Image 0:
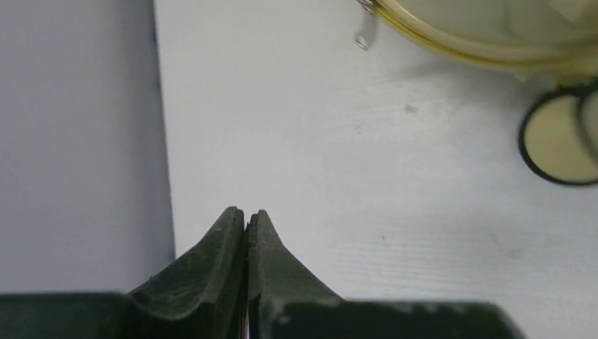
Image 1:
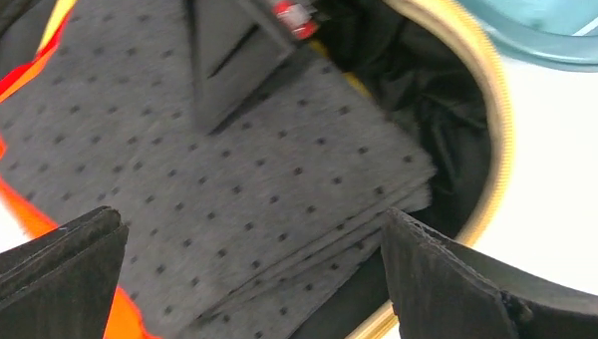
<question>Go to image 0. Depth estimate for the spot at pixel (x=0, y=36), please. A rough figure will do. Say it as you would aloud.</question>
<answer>twenty-nine centimetres</answer>
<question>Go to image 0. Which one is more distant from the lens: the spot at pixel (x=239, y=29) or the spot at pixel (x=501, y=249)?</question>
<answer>the spot at pixel (x=239, y=29)</answer>
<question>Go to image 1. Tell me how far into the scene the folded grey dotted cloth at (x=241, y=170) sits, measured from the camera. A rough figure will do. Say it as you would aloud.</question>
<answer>twenty-five centimetres</answer>
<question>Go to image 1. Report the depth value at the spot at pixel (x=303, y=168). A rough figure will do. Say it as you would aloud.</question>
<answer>twenty-five centimetres</answer>
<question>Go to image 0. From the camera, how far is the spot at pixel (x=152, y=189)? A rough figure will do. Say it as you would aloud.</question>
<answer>forty-two centimetres</answer>
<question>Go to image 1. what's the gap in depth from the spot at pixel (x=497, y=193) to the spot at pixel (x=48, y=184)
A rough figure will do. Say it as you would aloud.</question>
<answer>six centimetres</answer>
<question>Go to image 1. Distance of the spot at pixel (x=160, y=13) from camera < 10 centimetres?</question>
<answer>no</answer>
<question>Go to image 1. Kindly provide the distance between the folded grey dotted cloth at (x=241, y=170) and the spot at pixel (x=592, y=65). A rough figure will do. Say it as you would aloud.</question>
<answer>nineteen centimetres</answer>
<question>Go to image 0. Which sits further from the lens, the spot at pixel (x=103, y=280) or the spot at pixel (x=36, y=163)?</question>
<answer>the spot at pixel (x=103, y=280)</answer>
